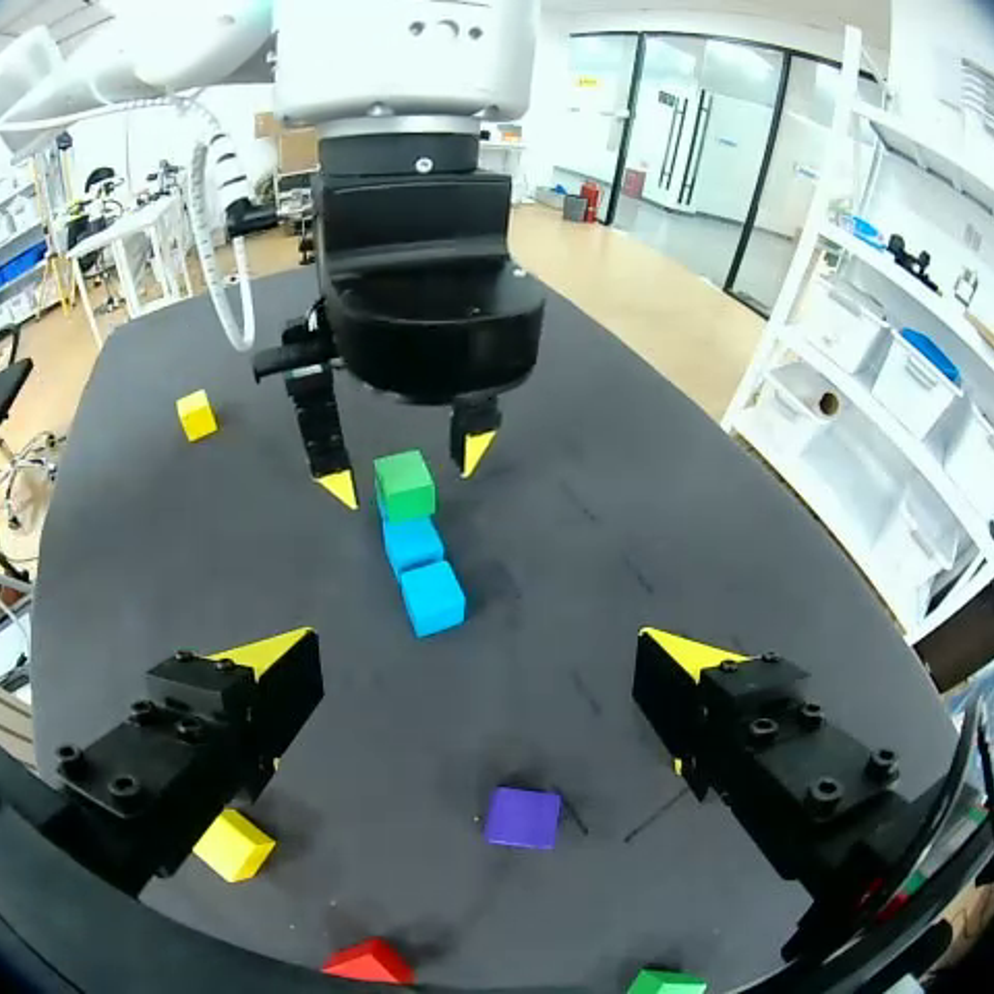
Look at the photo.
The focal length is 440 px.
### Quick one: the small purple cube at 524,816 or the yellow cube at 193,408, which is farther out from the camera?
the yellow cube

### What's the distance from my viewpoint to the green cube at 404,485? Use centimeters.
25.3 centimeters

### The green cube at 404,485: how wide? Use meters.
0.032 meters

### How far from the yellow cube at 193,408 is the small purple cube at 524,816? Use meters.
0.394 meters

